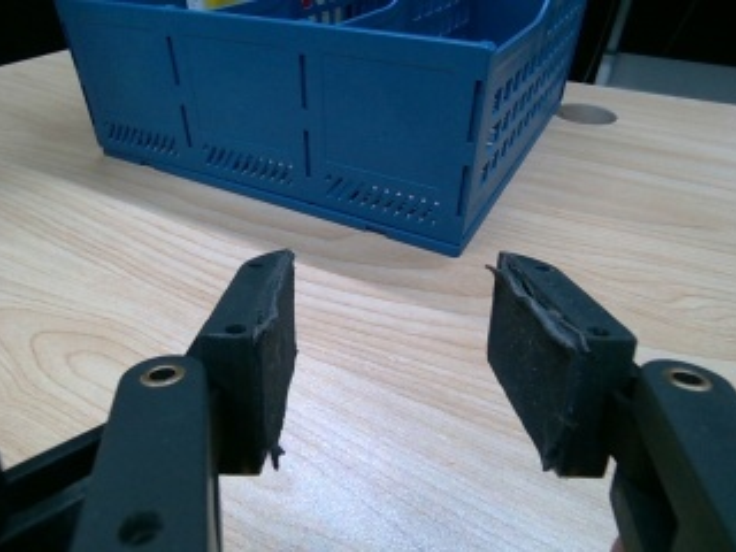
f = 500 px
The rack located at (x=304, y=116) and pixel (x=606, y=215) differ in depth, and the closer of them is the rack located at (x=304, y=116).
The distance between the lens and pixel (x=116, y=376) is 178 mm.
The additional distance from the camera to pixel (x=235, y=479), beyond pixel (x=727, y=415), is 87 mm.
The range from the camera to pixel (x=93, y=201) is 279 mm.
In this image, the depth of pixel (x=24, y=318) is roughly 201 mm.
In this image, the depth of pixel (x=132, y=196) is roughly 285 mm.
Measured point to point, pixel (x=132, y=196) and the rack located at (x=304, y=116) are 119 mm apart.
